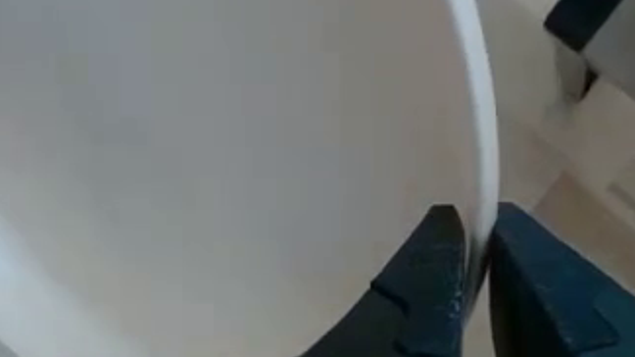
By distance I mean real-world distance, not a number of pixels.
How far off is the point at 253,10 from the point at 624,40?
96 millimetres

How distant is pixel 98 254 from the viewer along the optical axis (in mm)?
184

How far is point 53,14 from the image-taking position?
0.164m

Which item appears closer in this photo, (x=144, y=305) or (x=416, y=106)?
(x=416, y=106)

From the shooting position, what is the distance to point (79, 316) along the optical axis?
0.187 m

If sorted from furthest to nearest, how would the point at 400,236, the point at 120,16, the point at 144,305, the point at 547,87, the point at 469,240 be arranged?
the point at 547,87, the point at 144,305, the point at 120,16, the point at 400,236, the point at 469,240

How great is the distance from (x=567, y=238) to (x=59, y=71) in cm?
24.0

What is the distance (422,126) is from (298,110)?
0.034m

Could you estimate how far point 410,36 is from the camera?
0.344 ft

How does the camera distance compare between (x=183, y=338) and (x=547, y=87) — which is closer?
(x=183, y=338)

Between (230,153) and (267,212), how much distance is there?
0.054 ft

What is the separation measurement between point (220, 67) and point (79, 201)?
6.4 centimetres

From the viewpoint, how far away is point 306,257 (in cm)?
14.8

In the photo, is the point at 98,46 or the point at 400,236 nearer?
the point at 400,236

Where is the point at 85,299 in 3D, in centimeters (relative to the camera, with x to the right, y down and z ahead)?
(-6.2, 3.2, 18.7)

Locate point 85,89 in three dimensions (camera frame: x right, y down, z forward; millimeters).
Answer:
(-58, -23, 170)

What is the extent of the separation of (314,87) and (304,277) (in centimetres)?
4.5

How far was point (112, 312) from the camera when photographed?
0.603 feet

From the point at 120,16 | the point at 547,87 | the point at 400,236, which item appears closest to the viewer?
the point at 400,236

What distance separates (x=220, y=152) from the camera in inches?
6.16

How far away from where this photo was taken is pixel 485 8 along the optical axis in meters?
0.309

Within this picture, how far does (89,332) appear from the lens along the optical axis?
0.609 feet

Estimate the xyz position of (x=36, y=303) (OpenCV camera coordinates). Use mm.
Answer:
(-75, 33, 189)
